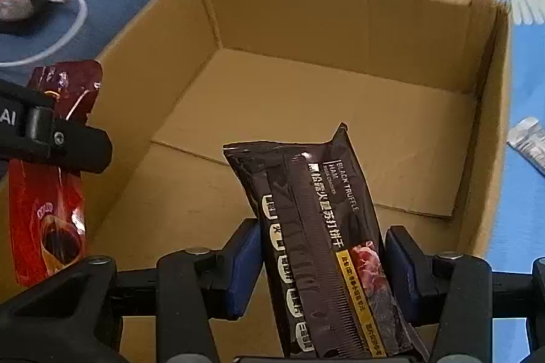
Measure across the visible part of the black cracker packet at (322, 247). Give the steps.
Actual size ≈ 3.4 cm
Edges: (265, 265), (379, 231)
Size in the image = √((379 - 265)² + (265 - 231)²) = 119 px
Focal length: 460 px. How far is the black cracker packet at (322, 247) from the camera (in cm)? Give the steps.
Distance from the camera = focal length × actual size / size in the image = 460 × 3.4 / 119 = 13.1 cm
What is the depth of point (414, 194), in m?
0.333
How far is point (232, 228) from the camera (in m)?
0.332
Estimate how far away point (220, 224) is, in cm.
33.3
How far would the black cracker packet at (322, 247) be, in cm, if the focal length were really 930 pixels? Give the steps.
Distance from the camera = focal length × actual size / size in the image = 930 × 3.4 / 119 = 26.6 cm
